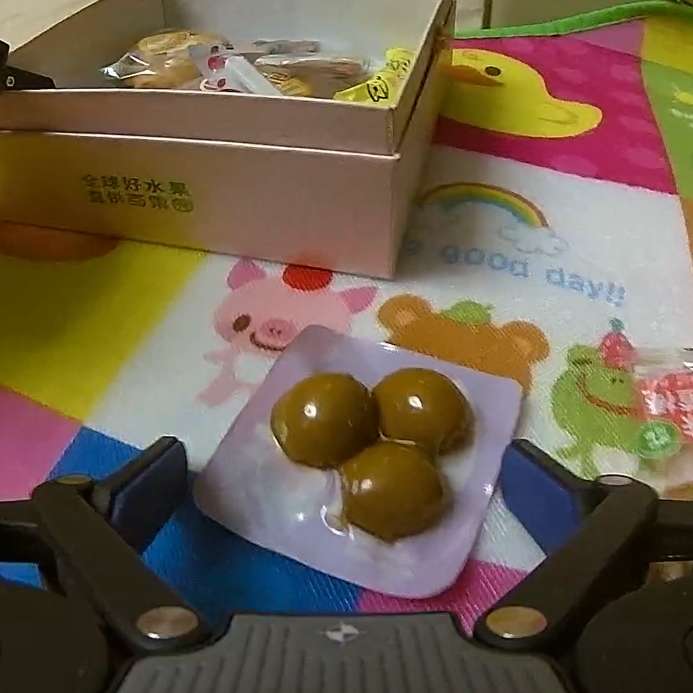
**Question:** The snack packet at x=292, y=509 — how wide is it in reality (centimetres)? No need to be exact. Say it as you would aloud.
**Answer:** Eight centimetres

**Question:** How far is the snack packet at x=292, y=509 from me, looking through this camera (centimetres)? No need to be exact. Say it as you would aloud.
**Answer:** Fifteen centimetres

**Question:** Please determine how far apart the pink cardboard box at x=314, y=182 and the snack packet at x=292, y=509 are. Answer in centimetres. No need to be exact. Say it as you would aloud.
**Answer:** Eleven centimetres

